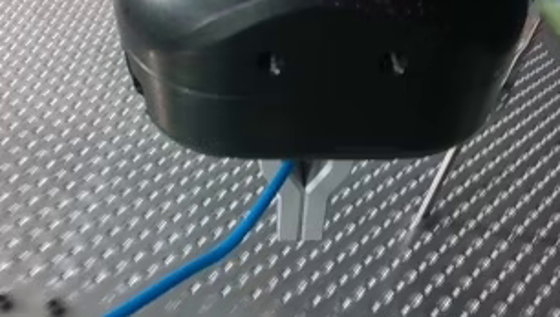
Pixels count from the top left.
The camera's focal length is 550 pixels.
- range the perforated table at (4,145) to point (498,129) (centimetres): 45
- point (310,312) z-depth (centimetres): 35
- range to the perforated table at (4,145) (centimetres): 42
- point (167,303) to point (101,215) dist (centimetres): 9
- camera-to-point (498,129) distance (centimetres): 57
